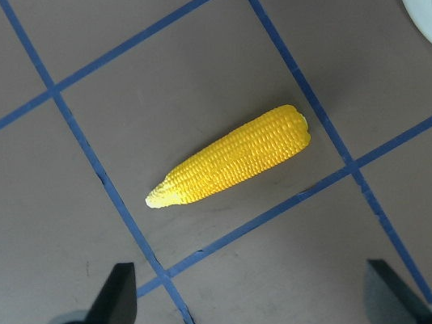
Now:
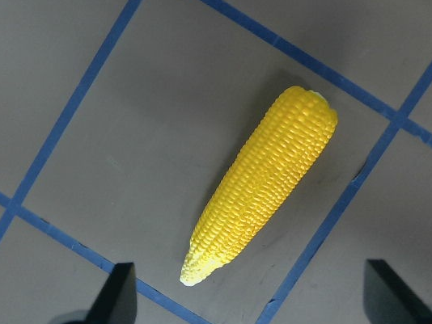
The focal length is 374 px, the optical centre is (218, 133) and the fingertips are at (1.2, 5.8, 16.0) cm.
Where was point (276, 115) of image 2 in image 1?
[269, 117]
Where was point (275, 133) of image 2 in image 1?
[262, 129]
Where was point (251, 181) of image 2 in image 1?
[230, 153]
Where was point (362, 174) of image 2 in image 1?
[308, 193]
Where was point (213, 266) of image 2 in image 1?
[174, 200]
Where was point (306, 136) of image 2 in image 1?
[281, 140]
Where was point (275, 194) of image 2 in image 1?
[241, 170]
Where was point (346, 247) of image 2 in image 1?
[271, 239]
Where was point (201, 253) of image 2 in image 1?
[170, 186]
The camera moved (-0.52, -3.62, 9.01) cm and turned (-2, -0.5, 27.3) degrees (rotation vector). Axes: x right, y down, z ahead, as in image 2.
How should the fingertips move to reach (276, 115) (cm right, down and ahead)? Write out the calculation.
In image 1: (269, 117)
Lens distortion: small
With the camera's turn undone = (269, 117) rotated by (2, 0.5, -27.3) degrees = (256, 82)
Parallax in y = 82 − 115 = -33 px
Pixels from centre = 82 − 133 = -51 px
Depth = (focal length × move down − pixels from centre × move ahead) / parallax = (374 × (-3.62) − (-51) × 9.01) / (-33) = (-1353.88 − (-459.51)) / (-33) = -894.37 / (-33) = 27.1 cm
Right of the camera = (x − centre x) × depth / focal length = (276 − 218) × 27.1 / 374 = 4.2 cm
Down from the camera = (y − centre y) × depth / focal length = (115 − 133) × 27.1 / 374 = -1.3 cm
From the fingertips = (right, down, depth) − fingertips = (4.2, -1.3, 27.1) − (1.2, 5.8, 16.0) = (3.0, -7.1, 11.1) cm
Between the fingers? no
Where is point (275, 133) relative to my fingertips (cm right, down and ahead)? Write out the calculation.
In image 1: (262, 129)
Lens distortion: small
With the camera's turn undone = (262, 129) rotated by (2, 0.5, -27.3) degrees = (255, 96)
Parallax in y = 96 − 133 = -37 px
Pixels from centre = 96 − 133 = -37 px
Depth = (focal length × move down − pixels from centre × move ahead) / parallax = (374 × (-3.62) − (-37) × 9.01) / (-37) = (-1353.88 − (-333.37)) / (-37) = -1020.51 / (-37) = 27.6 cm
Right of the camera = (x − centre x) × depth / focal length = (275 − 218) × 27.6 / 374 = 4.2 cm
Down from the camera = (y − centre y) × depth / focal length = (133 − 133) × 27.6 / 374 = 0.0 cm
From the fingertips = (right, down, depth) − fingertips = (4.2, 0.0, 27.6) − (1.2, 5.8, 16.0) = (3.0, -5.8, 11.6) cm
Between the fingers? no
